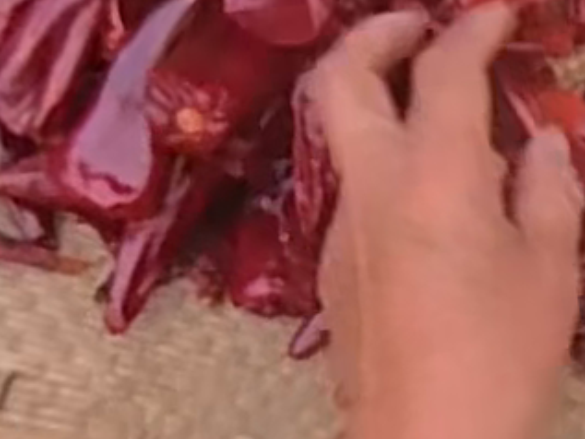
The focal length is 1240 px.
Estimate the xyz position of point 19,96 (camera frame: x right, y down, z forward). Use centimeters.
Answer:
(-9.7, -4.4, 45.8)

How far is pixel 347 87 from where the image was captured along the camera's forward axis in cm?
36.7

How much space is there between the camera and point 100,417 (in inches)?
18.25

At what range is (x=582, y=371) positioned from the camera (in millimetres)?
472

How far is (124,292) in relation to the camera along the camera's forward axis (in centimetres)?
46.5

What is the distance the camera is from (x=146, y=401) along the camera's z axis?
1.531 ft

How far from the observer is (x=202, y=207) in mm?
479

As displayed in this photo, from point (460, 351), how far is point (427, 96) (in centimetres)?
7.5

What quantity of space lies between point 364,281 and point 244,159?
127 millimetres

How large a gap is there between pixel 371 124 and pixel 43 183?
160 mm

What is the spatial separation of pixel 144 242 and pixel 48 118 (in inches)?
2.24

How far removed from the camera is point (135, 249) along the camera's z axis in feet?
1.54

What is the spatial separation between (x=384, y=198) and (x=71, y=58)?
16.0cm

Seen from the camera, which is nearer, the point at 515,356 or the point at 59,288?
the point at 515,356

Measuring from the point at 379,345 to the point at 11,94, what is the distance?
18.7 centimetres

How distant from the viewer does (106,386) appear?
0.47 meters

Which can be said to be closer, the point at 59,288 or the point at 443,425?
the point at 443,425

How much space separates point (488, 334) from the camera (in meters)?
0.33

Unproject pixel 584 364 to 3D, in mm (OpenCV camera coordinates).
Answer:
(111, 55, 471)

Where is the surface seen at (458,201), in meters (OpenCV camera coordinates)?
(0.045, -0.005, 0.335)
